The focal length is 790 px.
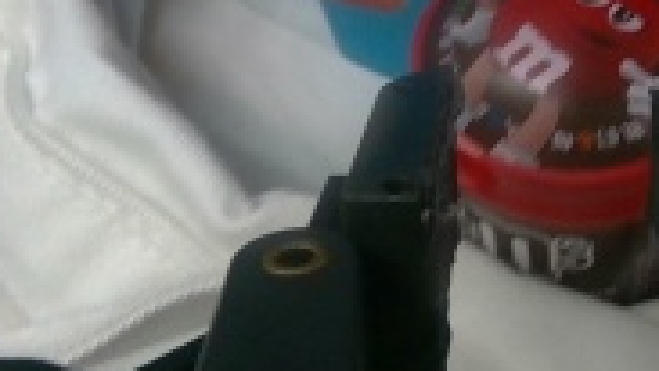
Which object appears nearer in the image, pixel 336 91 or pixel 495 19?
pixel 495 19

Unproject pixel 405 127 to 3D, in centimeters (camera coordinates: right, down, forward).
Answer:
(0.8, -0.6, 8.5)

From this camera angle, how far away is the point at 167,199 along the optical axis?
0.570ft

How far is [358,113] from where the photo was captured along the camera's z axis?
0.243 metres

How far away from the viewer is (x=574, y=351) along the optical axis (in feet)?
0.514

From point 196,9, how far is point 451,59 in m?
0.156

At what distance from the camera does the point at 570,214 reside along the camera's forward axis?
0.136 meters

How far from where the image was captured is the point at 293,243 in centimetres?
7.4

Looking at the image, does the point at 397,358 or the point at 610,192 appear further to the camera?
the point at 610,192

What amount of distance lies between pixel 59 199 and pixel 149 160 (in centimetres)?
2.2

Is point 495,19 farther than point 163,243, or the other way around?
point 163,243

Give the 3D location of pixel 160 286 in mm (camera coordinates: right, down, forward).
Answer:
(-32, 19, 166)

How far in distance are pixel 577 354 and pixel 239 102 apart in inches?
5.54

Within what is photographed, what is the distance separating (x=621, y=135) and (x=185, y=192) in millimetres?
90

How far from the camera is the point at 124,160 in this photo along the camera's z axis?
0.576ft

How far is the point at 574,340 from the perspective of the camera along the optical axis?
157mm

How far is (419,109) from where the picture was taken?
8.9 centimetres

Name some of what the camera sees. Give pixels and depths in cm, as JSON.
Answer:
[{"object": "white tote bag", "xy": [73, 138], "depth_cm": 18.0}]
